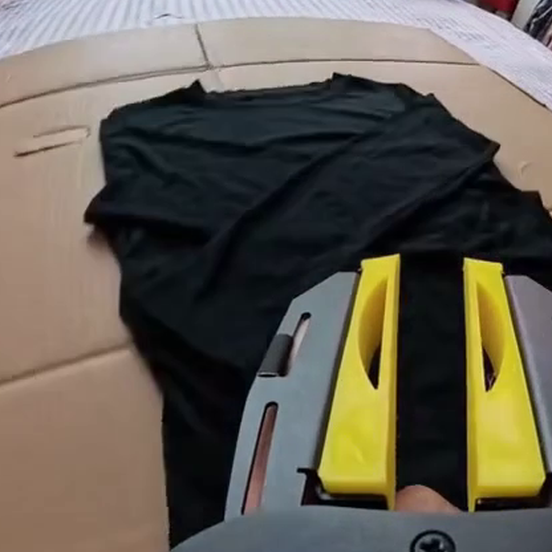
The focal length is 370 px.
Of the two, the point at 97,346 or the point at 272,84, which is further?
the point at 272,84

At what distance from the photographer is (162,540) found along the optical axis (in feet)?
0.902

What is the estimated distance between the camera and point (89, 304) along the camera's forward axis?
0.418m

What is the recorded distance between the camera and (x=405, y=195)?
0.517 metres

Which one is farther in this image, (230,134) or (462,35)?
(462,35)

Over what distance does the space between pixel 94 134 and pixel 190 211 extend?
0.304 metres

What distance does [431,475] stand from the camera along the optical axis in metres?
0.296

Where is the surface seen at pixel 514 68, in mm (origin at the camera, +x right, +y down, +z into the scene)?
(907, -875, 1165)

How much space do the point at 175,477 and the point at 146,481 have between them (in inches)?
1.38

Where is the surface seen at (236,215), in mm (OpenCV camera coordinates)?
(-52, -75, 487)

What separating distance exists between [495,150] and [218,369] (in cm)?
61.7

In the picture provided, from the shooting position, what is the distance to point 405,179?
0.544 meters

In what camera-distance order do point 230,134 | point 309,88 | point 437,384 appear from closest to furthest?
point 437,384, point 230,134, point 309,88

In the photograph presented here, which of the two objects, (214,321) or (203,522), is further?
(214,321)

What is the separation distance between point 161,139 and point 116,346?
1.189 ft

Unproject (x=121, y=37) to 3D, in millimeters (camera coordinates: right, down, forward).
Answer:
(-501, -648, 951)

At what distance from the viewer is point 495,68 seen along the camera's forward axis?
1.074m

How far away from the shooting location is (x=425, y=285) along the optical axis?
42.7 cm

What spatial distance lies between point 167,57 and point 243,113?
377mm

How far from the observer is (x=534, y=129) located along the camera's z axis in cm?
74.1

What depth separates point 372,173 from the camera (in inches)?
21.76

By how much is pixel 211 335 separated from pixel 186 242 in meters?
0.131

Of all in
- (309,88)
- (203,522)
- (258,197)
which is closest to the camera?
(203,522)
